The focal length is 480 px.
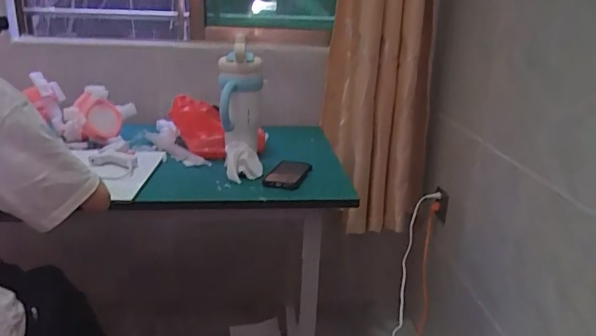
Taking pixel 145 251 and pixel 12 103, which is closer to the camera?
pixel 12 103

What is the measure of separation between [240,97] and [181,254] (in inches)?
33.61

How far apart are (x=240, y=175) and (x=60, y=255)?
0.913m

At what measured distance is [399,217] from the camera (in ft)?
5.241

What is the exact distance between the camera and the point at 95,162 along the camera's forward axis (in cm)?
110.1

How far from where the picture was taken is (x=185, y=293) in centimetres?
185.8

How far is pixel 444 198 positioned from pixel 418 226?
12.9cm

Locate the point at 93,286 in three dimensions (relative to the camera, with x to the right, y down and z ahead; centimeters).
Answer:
(-74.0, 42.7, 173.6)

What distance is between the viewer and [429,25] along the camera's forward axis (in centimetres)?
148.0

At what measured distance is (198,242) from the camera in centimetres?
170.3

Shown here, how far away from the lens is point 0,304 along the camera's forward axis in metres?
0.792

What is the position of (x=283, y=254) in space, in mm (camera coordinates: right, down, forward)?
(-53, 317, 1763)

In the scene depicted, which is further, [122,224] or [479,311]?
[122,224]

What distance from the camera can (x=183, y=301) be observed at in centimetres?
186.9

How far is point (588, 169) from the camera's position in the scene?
0.891m

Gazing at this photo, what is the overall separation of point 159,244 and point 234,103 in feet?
2.631

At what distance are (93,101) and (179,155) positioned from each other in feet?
0.887

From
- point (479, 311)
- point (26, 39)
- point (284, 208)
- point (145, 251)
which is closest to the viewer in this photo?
point (284, 208)

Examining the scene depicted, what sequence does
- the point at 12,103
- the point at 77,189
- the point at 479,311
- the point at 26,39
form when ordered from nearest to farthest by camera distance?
the point at 12,103, the point at 77,189, the point at 479,311, the point at 26,39

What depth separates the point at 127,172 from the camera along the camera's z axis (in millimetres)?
1104

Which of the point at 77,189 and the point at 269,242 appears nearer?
the point at 77,189

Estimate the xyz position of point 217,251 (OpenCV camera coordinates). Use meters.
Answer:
(-0.296, 0.306, 1.761)

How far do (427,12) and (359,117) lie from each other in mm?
380
